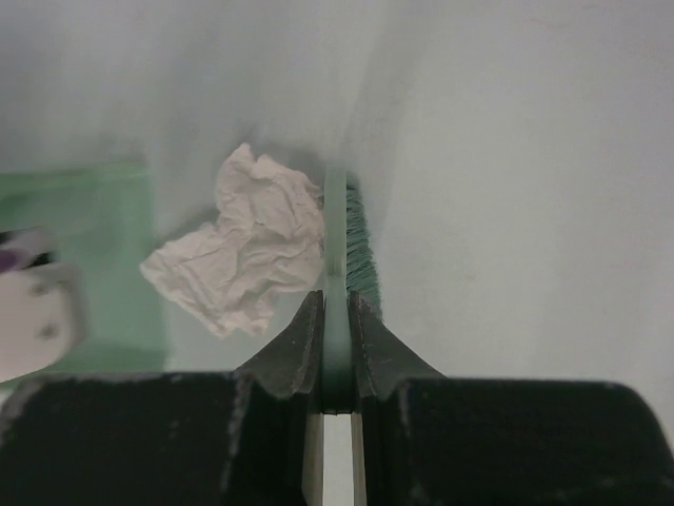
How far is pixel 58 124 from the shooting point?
10.90 inches

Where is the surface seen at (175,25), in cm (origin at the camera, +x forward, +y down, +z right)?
(27.6, -15.0, -10.8)

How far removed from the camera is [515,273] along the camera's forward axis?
0.939 feet

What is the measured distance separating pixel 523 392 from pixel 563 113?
0.303 m

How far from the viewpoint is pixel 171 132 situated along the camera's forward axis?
27.8cm

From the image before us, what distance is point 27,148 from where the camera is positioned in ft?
0.910

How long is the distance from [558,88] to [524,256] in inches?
4.63

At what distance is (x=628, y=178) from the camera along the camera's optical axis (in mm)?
283

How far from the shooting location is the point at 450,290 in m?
0.287

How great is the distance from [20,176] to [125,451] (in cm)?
32.2

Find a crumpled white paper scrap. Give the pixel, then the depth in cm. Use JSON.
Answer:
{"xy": [249, 247], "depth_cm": 27.0}

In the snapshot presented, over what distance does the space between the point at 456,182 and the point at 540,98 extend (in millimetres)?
82

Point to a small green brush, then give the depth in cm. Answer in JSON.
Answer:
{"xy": [358, 238], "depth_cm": 27.2}

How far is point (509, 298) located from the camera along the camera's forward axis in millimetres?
287

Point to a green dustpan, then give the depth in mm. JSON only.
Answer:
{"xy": [95, 242], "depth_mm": 280}

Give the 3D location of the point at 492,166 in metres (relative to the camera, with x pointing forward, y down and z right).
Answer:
(0.282, -0.057, 0.107)

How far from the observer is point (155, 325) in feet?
0.935
